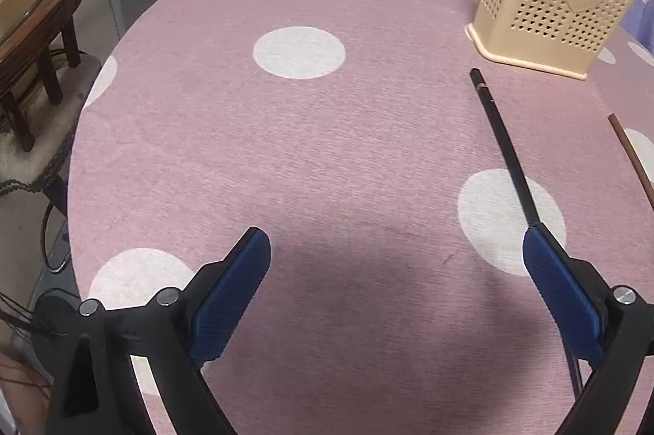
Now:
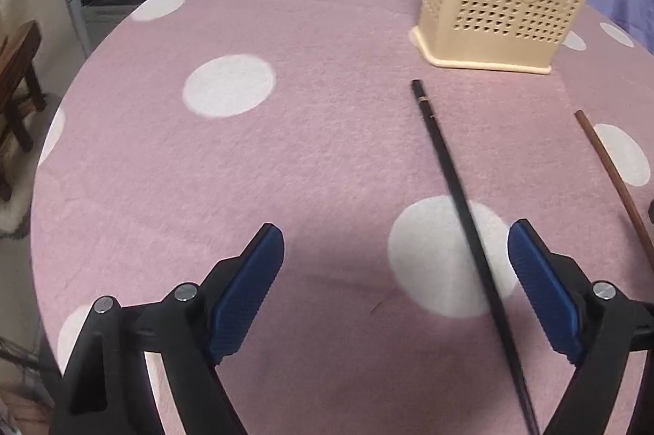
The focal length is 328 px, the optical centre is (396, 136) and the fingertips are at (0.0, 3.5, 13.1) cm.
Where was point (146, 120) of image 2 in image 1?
[212, 75]
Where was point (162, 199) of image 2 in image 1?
[232, 147]
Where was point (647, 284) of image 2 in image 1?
out of view
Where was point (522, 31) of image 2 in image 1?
[567, 37]
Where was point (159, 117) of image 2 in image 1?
[226, 74]
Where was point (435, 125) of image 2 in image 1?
[494, 109]
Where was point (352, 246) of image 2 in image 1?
[426, 203]
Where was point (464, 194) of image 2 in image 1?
[521, 170]
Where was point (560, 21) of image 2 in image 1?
[600, 32]
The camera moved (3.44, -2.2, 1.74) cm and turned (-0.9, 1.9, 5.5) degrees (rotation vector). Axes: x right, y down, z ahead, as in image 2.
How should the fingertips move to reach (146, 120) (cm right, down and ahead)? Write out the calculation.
Same point in image 1: (212, 75)
Lens distortion: too large to triangulate
Depth: about 17.7 cm
Right of the camera: about -17.2 cm
Down from the camera: about -1.1 cm
From the fingertips = (right, down, depth) - fingertips = (-17.2, -1.1, 17.7) - (0.0, 3.5, 13.1) = (-17.2, -4.6, 4.6) cm
Between the fingers? no
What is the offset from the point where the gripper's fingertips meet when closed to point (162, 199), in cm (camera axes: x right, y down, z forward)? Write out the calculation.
Same point in image 1: (232, 147)
Lens distortion: too large to triangulate
Depth: about 14.5 cm
Right of the camera: about -13.0 cm
Down from the camera: about 3.4 cm
From the fingertips = (right, down, depth) - fingertips = (-13.0, 3.4, 14.5) - (0.0, 3.5, 13.1) = (-13.0, -0.1, 1.4) cm
Between the fingers? no
